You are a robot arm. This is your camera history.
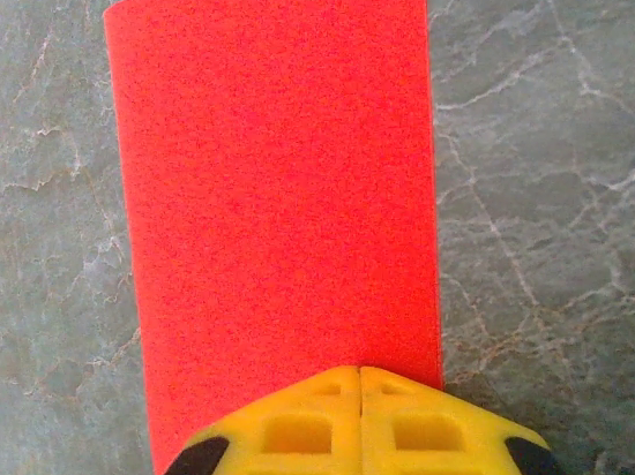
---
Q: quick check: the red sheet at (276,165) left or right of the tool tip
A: Left
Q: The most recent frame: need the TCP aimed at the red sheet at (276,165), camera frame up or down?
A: Up
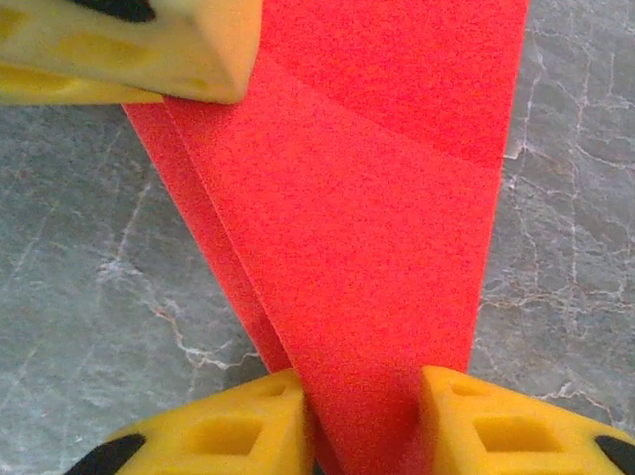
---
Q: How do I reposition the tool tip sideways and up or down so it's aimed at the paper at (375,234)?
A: Right 0.1 cm, up 3.3 cm
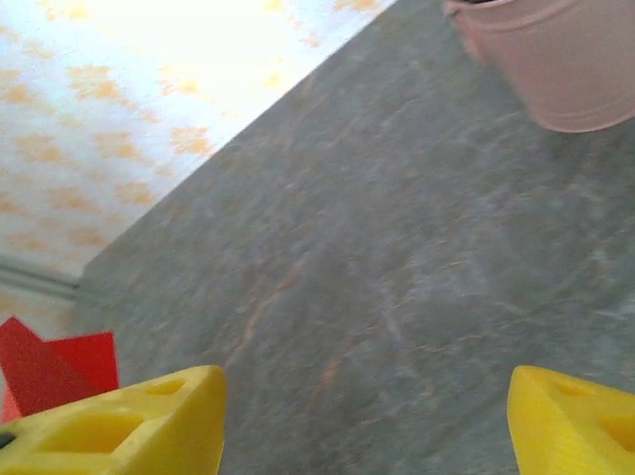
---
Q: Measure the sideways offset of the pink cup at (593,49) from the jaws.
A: Right 10.9 cm
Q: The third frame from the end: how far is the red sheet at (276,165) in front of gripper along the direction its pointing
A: Roughly 1.0 cm
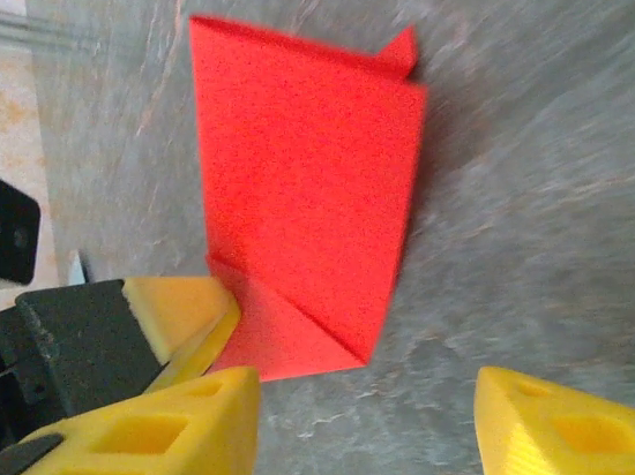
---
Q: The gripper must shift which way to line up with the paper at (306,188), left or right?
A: Left
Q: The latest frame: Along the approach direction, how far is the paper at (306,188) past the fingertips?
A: Roughly 7.7 cm
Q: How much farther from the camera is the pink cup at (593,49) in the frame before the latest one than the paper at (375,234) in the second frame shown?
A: 13.1 cm
